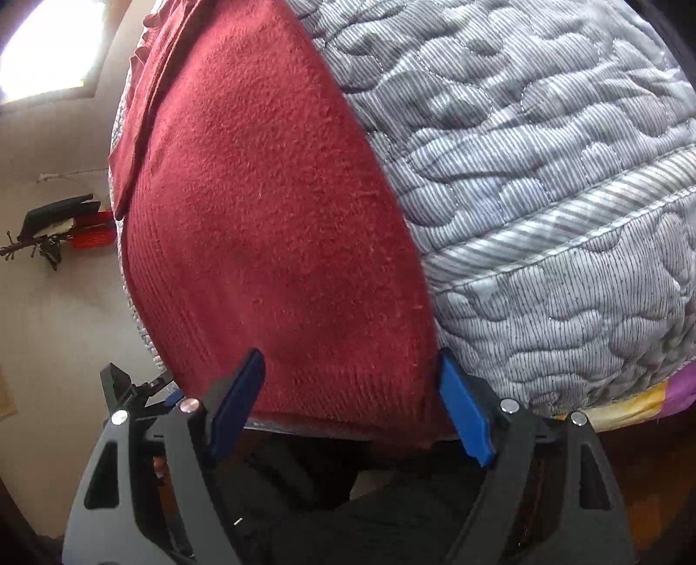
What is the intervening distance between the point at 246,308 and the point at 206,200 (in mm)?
84

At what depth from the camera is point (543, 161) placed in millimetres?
64

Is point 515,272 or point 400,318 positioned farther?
point 400,318

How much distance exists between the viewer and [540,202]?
70 mm

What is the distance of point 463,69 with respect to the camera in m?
0.07

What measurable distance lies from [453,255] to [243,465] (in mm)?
351

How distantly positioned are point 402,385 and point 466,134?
11.8cm

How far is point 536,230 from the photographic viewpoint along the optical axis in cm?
7.3

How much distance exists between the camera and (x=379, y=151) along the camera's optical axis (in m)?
0.10

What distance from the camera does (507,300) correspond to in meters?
0.10

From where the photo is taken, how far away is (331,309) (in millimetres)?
138

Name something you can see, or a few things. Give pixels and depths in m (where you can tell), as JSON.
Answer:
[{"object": "bright window", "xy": [52, 44]}, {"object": "quilt", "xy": [543, 195], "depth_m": 0.069}]

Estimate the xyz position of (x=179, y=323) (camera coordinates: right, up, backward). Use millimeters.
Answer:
(-210, -47, -279)

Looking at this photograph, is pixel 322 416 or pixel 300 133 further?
pixel 322 416

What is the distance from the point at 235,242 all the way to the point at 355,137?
103 mm

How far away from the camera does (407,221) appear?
109 millimetres

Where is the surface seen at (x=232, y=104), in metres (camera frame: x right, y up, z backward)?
(-0.071, 0.109, -0.122)

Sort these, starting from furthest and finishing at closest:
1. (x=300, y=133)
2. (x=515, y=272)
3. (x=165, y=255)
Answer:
(x=165, y=255) > (x=300, y=133) > (x=515, y=272)
